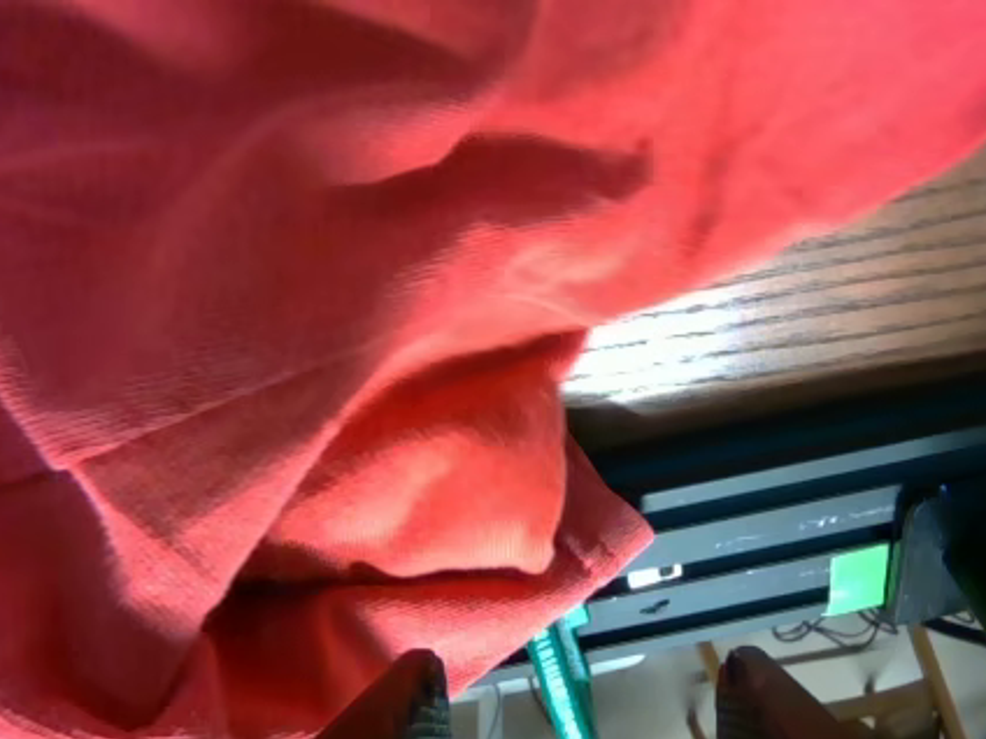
Q1. to reach the coral cloth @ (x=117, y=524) the gripper should move how much each direction in its frame
A1. The coral cloth is 0.064 metres left, 0.013 metres up and 0.017 metres forward.

